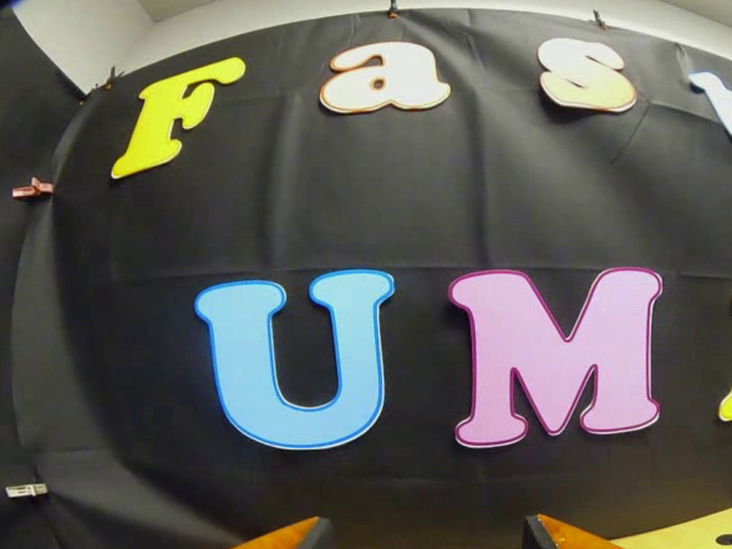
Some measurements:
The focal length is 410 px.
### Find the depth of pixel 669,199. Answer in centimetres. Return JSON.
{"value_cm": 55.1}

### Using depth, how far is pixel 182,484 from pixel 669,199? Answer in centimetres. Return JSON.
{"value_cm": 109.7}

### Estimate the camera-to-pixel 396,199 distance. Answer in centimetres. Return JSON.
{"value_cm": 62.8}

